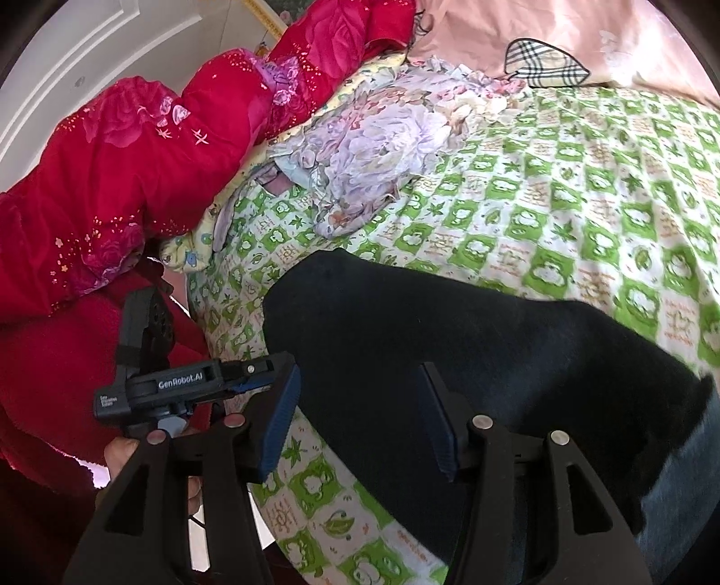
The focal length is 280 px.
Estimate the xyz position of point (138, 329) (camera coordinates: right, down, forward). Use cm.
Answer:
(-17.1, 2.5, 16.6)

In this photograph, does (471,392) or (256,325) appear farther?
(256,325)

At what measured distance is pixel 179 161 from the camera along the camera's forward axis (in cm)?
27.4

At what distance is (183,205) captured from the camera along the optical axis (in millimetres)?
314

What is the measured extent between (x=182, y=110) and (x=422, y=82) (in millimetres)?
414

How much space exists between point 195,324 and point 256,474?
1.654ft

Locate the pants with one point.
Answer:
(449, 342)

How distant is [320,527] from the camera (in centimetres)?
14.1

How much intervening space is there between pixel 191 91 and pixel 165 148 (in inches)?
4.95

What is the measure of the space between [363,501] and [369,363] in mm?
95

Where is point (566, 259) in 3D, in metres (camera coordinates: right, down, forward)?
(0.166, -0.030, 0.172)

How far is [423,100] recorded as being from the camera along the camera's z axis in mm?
375

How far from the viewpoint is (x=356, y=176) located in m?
0.376

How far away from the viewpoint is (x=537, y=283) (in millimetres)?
179

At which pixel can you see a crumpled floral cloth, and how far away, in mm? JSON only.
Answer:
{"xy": [373, 149], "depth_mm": 370}

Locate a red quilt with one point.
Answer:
(135, 158)

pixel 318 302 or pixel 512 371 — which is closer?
pixel 512 371

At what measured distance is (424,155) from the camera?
1.210 feet

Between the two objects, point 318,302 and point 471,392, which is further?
point 318,302

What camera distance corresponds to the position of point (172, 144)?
0.270 m
